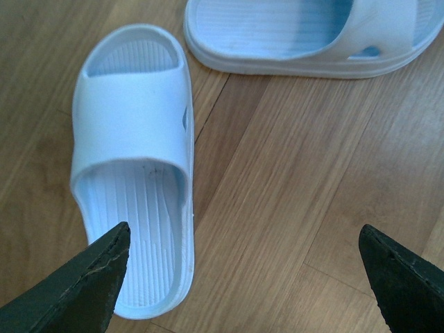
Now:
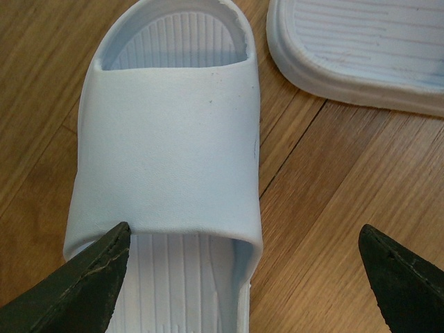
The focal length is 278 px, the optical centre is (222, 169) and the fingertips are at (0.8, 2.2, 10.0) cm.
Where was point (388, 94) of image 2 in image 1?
[262, 63]
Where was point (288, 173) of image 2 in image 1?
[212, 123]
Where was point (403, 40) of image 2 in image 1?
[267, 31]
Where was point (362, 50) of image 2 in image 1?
[243, 40]
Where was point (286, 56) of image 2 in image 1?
[197, 48]
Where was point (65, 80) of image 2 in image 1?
[56, 79]
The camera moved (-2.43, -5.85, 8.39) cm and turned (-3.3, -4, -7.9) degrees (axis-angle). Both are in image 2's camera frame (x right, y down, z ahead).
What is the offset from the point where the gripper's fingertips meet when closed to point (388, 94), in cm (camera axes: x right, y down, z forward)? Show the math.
Match in image 1: (262, 63)
Lens distortion: small
With the camera's turn undone = (262, 63) rotated by (3.3, 4, 7.9) degrees = (299, 51)
Parallax in x = 299 − 388 = -89 px
Pixels from centre = 299 − 222 = 77 px
Depth = (focal length × move right − pixels from centre × move ahead) ÷ parallax = (278 × (-2.43) − 77 × 8.39) ÷ (-89) = (-675.54 − 646.03) ÷ (-89) = -1321.57 ÷ (-89) = 14.8 cm
Right of the camera ≈ 9.0 cm
Down from the camera ≈ -4.1 cm
From the fingertips = (right, down, depth) − fingertips = (9.0, -4.1, 14.8) − (0.8, 2.2, 10.0) = (8.2, -6.3, 4.8) cm
Is that point where the fingertips would close? no
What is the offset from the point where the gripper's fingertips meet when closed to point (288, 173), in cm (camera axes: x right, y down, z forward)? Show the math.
Match in image 1: (212, 123)
Lens distortion: small
With the camera's turn undone = (212, 123) rotated by (3.3, 4, 7.9) degrees = (239, 107)
Parallax in y = 107 − 173 = -66 px
Pixels from centre = 107 − 169 = -62 px
Depth = (focal length × move down − pixels from centre × move ahead) ÷ parallax = (278 × (-5.85) − (-62) × 8.39) ÷ (-66) = (-1626.3 − (-520.18)) ÷ (-66) = -1106.12 ÷ (-66) = 16.8 cm
Right of the camera = (x − centre x) × depth ÷ focal length = (288 − 222) × 16.8 ÷ 278 = 4.0 cm
Down from the camera = (y − centre y) × depth ÷ focal length = (173 − 169) × 16.8 ÷ 278 = 0.2 cm
From the fingertips = (right, down, depth) − fingertips = (4.0, 0.2, 16.8) − (0.8, 2.2, 10.0) = (3.2, -2.0, 6.8) cm
Is that point where the fingertips would close? no
